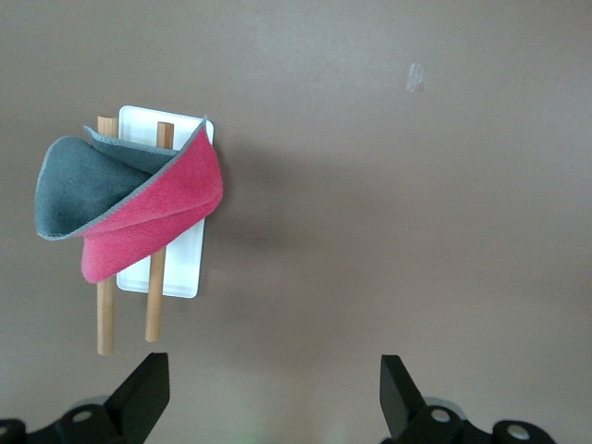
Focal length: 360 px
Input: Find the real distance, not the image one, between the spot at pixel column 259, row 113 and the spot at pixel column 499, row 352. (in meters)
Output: 0.528 meters
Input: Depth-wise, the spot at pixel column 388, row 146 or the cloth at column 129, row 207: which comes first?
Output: The cloth at column 129, row 207
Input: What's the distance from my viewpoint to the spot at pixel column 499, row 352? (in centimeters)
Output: 57.8 centimeters
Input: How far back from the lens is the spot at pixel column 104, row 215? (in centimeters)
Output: 29.9 centimeters
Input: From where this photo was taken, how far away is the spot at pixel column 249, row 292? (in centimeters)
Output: 50.7 centimeters
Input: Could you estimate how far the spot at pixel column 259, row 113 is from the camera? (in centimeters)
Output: 42.6 centimeters
